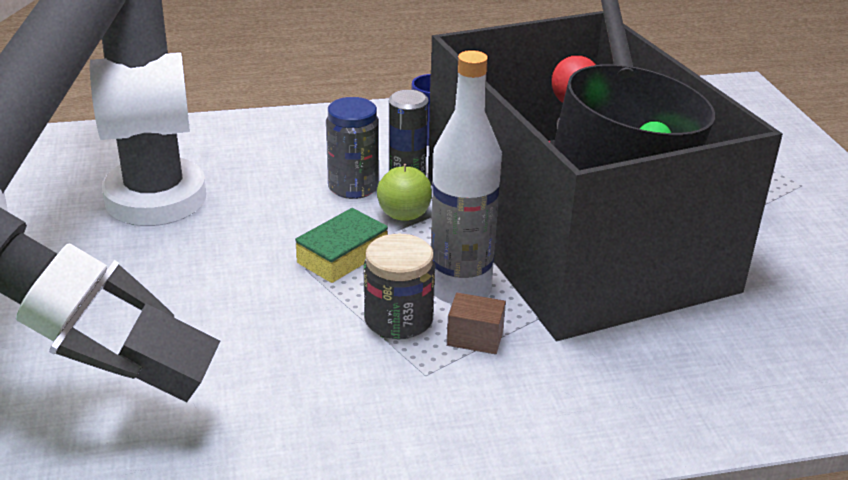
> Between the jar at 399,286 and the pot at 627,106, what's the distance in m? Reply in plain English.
About 0.380 m apart.
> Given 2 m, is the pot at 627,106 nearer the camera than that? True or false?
True.
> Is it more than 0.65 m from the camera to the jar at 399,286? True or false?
True.
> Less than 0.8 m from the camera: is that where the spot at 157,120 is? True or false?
False.
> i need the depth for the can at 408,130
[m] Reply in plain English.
That's 1.372 m.
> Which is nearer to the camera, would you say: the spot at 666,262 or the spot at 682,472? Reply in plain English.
The spot at 682,472, I think.
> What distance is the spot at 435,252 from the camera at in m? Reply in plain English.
1.197 m from the camera.
